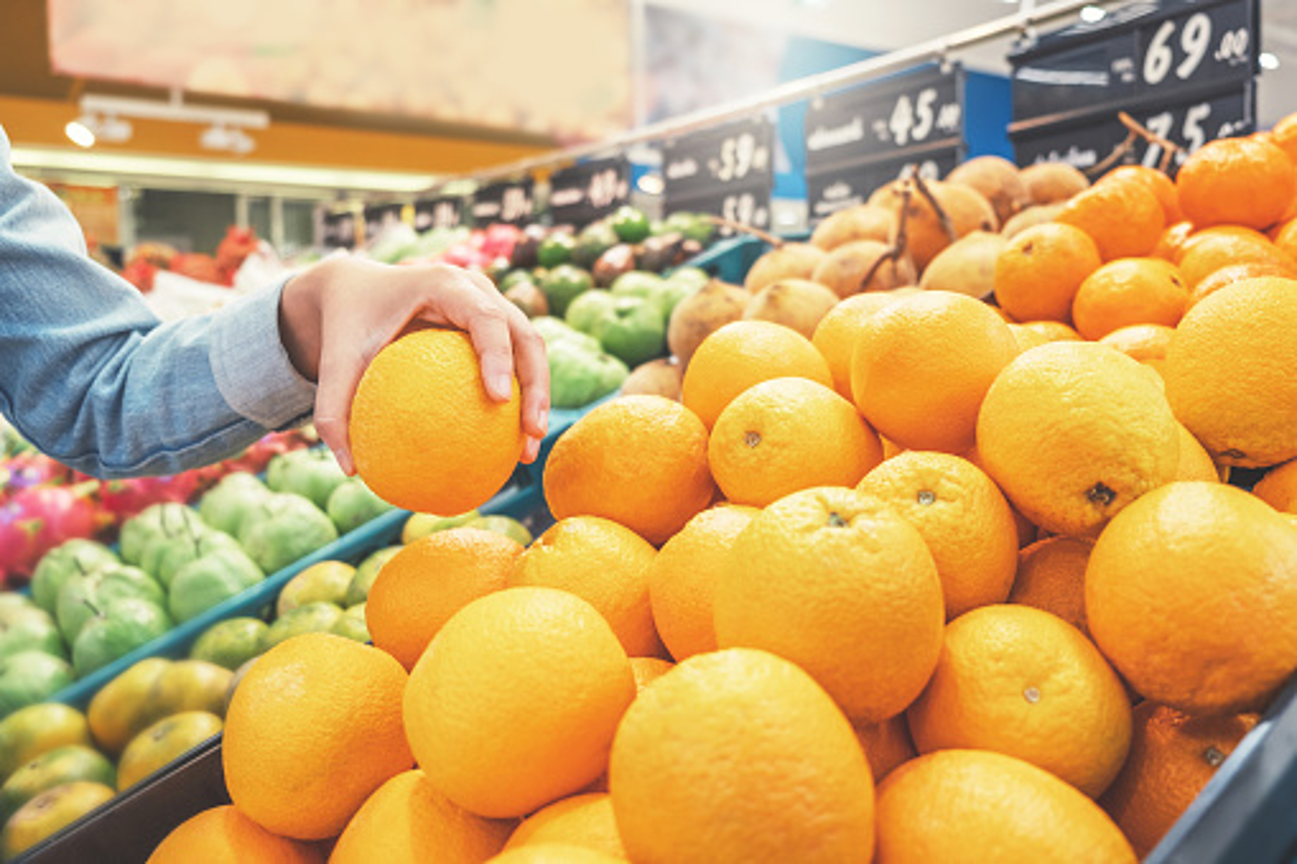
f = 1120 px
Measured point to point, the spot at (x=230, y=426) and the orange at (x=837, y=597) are 33.9 cm apart.
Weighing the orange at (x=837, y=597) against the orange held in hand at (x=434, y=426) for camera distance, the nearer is the orange.
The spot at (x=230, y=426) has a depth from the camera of 56.3 cm.
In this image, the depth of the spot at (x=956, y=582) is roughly 42.4 cm.
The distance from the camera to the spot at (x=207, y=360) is 54.9 cm.
